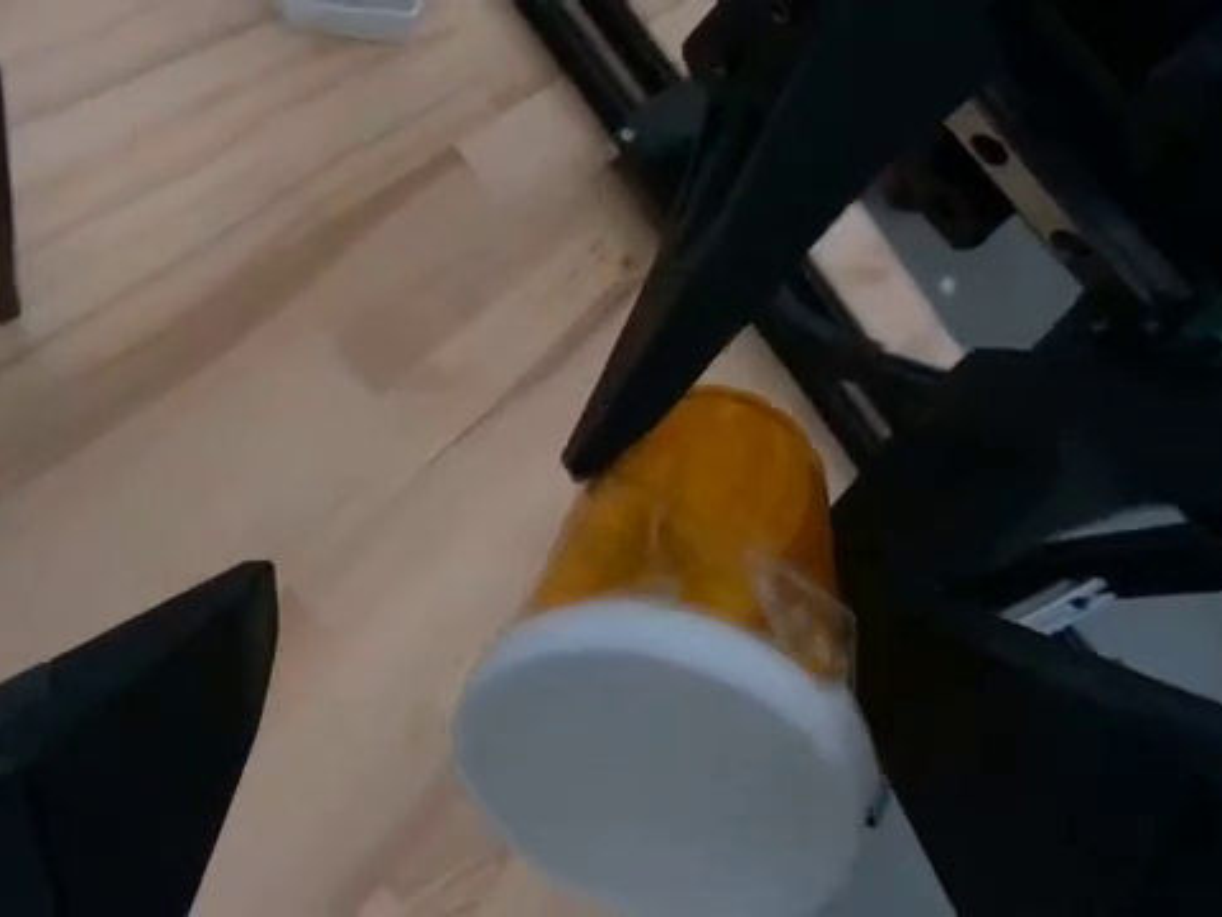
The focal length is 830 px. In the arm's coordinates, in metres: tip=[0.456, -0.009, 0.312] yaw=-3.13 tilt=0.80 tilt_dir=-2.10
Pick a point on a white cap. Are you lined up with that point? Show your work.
White cap: at (665, 755)
Where the gripper would land if it went straight down: (568, 610)
Offset right in the picture: about -0.002 m
Offset up in the picture: about -0.017 m
Picture right, in the arm's axes = (cos(yaw), sin(yaw)) = (cos(-3.13), sin(-3.13)) = (-1.000, -0.012)
Picture up, in the arm's axes = (-sin(yaw), cos(yaw)) = (0.012, -1.000)
Move = offset right * picture right + offset up * picture up = -0.002 * (-1.000, -0.012) + (-0.017) * (0.012, -1.000) = (0.002, 0.017) m
Goal = tip + move = (0.456, -0.009) + (0.002, 0.017) = (0.458, 0.008) m
Length of the move = sqrt(0.002^2 + 0.017^2) = 0.017 m
Lined up (within 0.02 m)? 0.017 < 0.02, so yes
